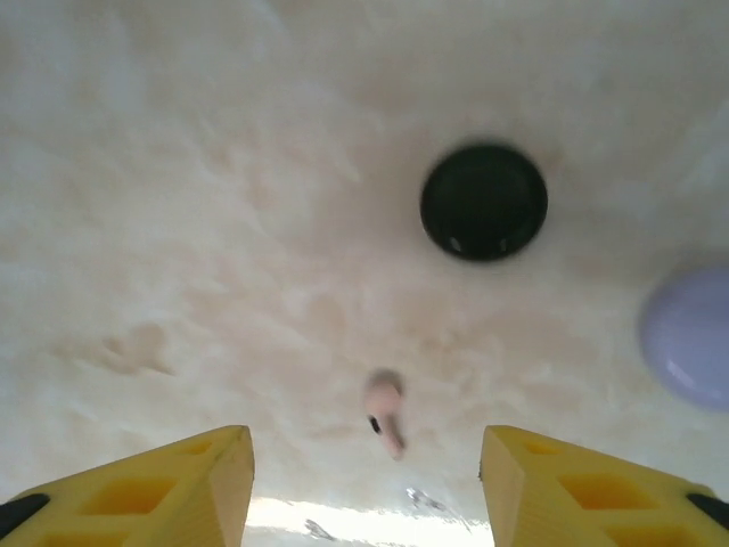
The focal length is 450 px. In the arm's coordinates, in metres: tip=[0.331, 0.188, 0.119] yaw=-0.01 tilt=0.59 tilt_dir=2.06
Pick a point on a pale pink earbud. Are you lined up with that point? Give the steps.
Pale pink earbud: at (383, 393)
Spot straight below the gripper: (439, 375)
Gap right in the picture ≈ -0.025 m
Gap up in the picture ≈ -0.008 m
Picture right, in the arm's axes = (cos(yaw), sin(yaw)) = (cos(-0.01), sin(-0.01)) = (1.000, -0.010)
Picture up, in the arm's axes = (-sin(yaw), cos(yaw)) = (0.010, 1.000)
Move = gap right × picture right + gap up × picture up = -0.025 × (1.000, -0.010) + (-0.008) × (0.010, 1.000) = (-0.025, -0.008) m
Goal = tip + move = (0.331, 0.188) + (-0.025, -0.008) = (0.306, 0.180) m
Distance to move = √((-0.025)² + (-0.008)²) = 0.026 m
Lined up (within 0.02 m)? 0.026 ≥ 0.02, so no
